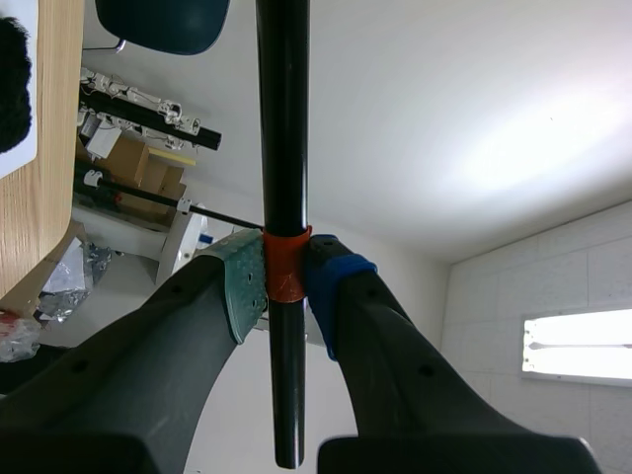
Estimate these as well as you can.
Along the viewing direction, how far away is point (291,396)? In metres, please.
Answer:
0.14 metres
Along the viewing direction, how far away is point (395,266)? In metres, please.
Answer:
2.84 metres
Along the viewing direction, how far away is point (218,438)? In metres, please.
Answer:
2.22 metres
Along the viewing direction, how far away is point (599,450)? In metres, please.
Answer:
1.51 metres
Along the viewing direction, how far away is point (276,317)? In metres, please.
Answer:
0.12 metres
